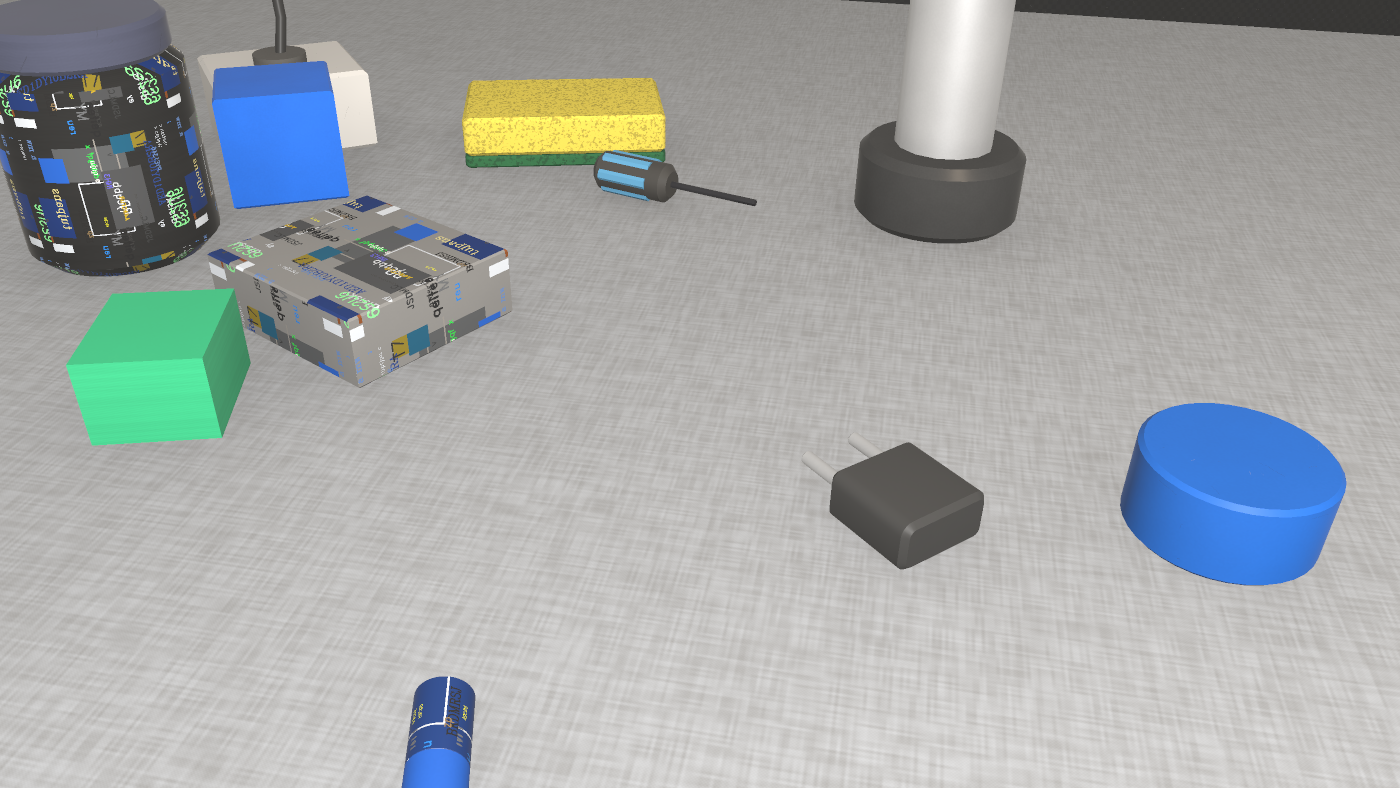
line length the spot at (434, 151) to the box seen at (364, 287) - 8.4 inches
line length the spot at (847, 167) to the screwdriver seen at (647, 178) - 4.6 inches
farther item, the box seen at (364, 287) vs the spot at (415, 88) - the spot at (415, 88)
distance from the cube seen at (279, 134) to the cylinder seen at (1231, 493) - 16.5 inches
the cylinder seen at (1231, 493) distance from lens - 12.2 inches
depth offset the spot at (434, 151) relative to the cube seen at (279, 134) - 3.2 inches
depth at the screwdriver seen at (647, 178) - 20.9 inches
